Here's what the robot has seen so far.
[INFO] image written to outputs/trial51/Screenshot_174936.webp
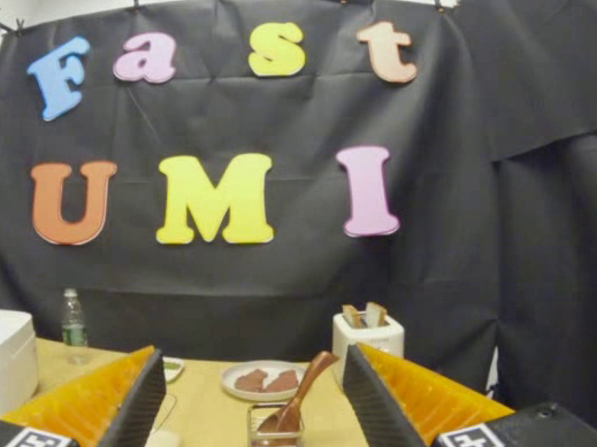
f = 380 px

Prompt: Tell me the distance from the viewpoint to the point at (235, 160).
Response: ~111.9 cm.

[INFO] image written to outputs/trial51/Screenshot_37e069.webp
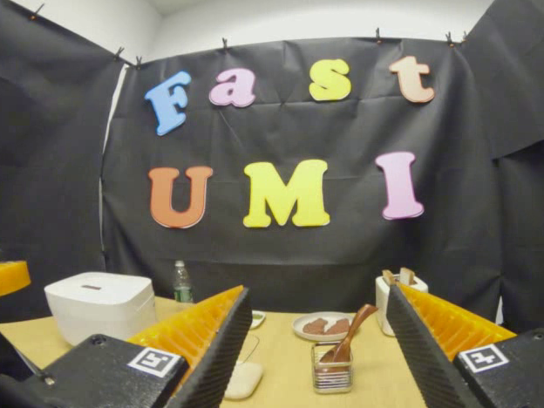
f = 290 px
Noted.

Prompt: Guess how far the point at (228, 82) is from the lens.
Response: ~126.3 cm.

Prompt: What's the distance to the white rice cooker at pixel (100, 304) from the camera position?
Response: ~48.1 cm.

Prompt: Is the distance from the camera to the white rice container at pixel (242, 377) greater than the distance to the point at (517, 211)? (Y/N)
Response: N.

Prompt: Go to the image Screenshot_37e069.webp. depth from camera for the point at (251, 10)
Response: ~173.5 cm.

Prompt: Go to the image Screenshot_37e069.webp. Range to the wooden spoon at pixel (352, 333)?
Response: ~47.8 cm.

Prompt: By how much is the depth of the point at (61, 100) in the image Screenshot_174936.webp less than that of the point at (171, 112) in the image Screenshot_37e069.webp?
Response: 23.0 cm.

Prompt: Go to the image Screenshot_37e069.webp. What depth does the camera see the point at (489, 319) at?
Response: ~84.3 cm.

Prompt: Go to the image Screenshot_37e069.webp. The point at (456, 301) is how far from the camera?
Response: ~91.3 cm.

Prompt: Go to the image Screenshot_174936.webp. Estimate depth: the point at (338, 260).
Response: ~107.6 cm.

